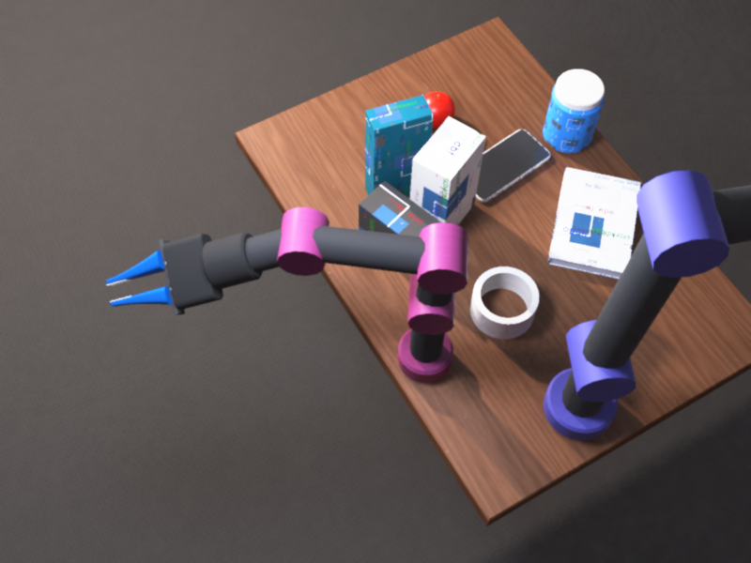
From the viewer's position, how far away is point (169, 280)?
4.341ft

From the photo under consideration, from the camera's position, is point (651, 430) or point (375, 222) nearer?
point (375, 222)

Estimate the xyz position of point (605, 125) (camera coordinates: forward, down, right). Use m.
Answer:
(2.523, -0.387, 0.570)

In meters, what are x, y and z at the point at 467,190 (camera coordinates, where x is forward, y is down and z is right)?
(1.531, -0.137, 0.137)

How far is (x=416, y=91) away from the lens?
68.12 inches

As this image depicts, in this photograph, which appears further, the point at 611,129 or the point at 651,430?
the point at 611,129

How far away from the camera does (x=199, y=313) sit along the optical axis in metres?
2.244

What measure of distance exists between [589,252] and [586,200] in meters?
0.097

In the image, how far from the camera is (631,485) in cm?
206.0

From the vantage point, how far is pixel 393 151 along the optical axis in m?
1.504

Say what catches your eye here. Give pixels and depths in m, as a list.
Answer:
- jar (574,111): 1.578 m
- book (594,223): 1.577 m

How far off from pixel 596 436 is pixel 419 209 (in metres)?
0.416

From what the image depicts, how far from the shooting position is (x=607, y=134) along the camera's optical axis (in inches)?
98.75

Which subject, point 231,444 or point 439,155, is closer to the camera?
point 439,155

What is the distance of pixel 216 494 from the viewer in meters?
2.039

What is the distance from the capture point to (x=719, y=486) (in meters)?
2.062

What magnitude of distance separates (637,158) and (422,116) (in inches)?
45.89

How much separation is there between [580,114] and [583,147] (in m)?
0.093
